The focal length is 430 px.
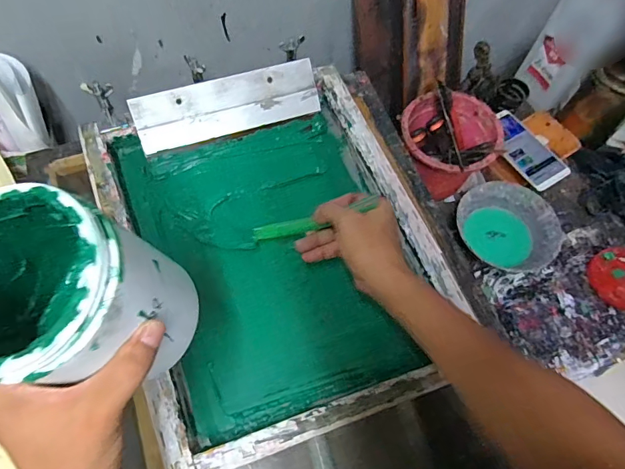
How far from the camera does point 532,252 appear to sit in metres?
0.720

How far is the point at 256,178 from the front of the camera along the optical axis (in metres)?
0.583

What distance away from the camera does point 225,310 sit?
495 mm

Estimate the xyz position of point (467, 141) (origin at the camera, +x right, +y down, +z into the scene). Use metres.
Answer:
(0.256, -0.153, 0.736)

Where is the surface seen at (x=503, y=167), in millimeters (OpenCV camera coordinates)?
(341, -119, 793)

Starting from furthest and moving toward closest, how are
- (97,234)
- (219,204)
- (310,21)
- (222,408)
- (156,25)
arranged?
(310,21)
(156,25)
(219,204)
(222,408)
(97,234)

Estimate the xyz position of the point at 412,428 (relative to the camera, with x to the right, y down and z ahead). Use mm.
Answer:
(125, 245, 534)

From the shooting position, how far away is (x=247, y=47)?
2.329 feet

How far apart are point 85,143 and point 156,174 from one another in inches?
3.63

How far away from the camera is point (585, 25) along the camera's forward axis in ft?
2.486

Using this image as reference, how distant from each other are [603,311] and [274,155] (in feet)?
1.868

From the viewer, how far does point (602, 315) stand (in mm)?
689

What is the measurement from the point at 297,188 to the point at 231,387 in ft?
0.880

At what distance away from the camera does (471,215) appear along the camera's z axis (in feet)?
2.392

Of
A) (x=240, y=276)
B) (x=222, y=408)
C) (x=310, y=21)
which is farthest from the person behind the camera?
(x=310, y=21)

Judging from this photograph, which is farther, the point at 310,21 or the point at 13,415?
the point at 310,21

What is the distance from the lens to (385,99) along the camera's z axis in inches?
29.97

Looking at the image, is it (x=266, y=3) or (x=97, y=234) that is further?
(x=266, y=3)

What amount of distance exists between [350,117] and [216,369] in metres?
0.366

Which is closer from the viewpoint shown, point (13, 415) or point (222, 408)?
point (13, 415)

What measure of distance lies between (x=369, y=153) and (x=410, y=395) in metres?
0.302

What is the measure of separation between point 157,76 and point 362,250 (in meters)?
0.481

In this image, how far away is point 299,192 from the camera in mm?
580
